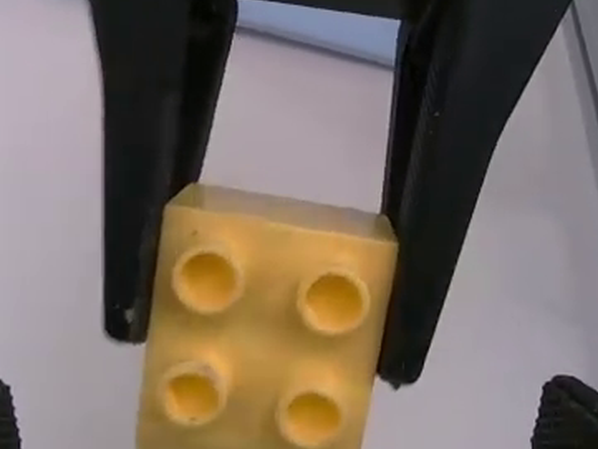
Could you figure out which of the surface at (315, 383) and the surface at (83, 254) is farther away? Reply in plain English. Probably the surface at (83, 254).
please estimate depth for the surface at (370, 254)
I need it in meters. Reply in plain English. Close to 0.084 metres.
At what distance from the camera does the surface at (418, 416) appear? I need it in meters. Reply in plain English. I'd say 0.359 metres.
If I drew a straight line from the surface at (582, 371) to the surface at (33, 260), how long would it be? I need it in meters. Reply in plain English. It's about 0.326 metres.
Camera distance of the surface at (312, 130)? I need it in meters. Reply in plain English. The camera is 0.462 metres from the surface at (312, 130).
